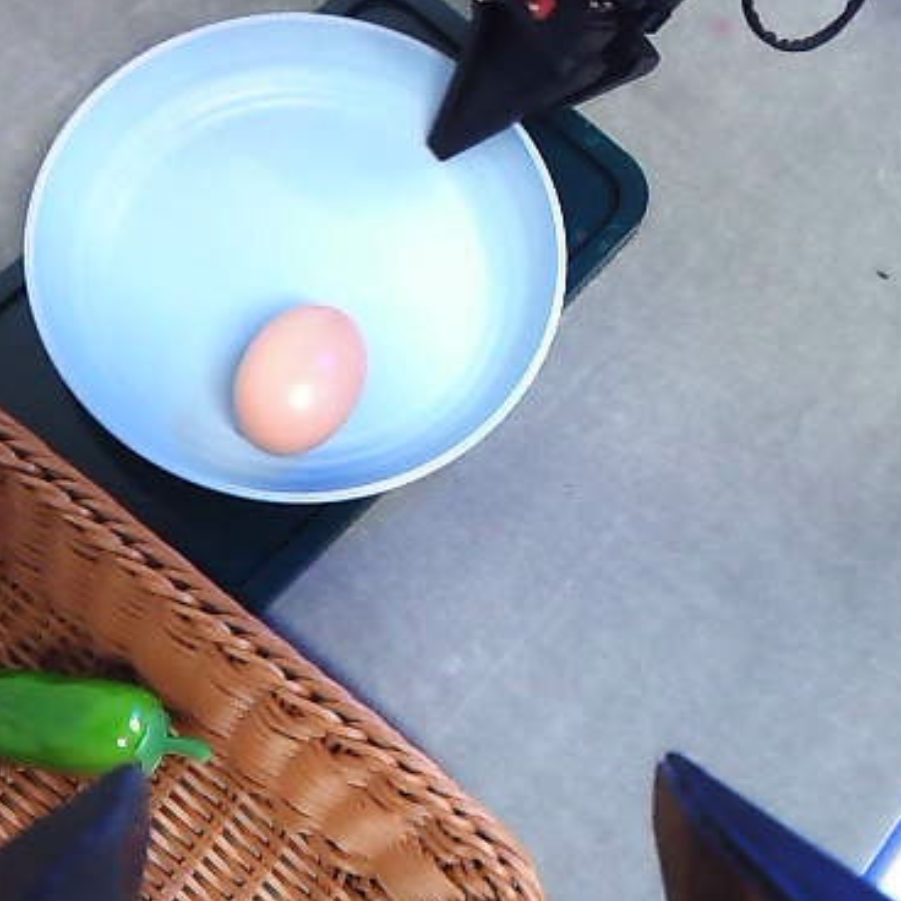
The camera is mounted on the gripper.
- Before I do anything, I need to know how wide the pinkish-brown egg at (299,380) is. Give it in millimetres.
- Approximately 48 mm.
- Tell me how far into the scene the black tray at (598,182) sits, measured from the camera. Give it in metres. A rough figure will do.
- Around 0.47 m.
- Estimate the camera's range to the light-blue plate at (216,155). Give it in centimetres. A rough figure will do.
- 46 cm, roughly.
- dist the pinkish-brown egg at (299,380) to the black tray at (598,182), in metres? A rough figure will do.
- About 0.17 m, straight-line.
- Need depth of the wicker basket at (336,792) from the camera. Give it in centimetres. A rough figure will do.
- Roughly 36 cm.
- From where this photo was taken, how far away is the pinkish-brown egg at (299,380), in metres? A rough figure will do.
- Around 0.39 m.
